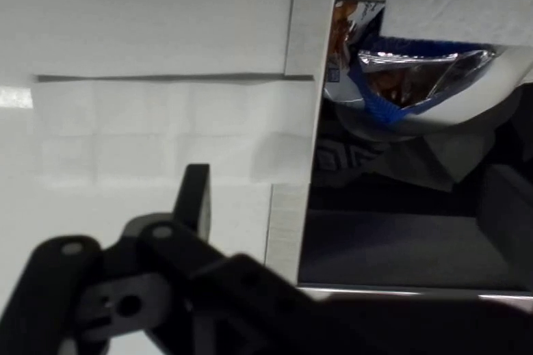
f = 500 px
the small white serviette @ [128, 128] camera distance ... 23 cm
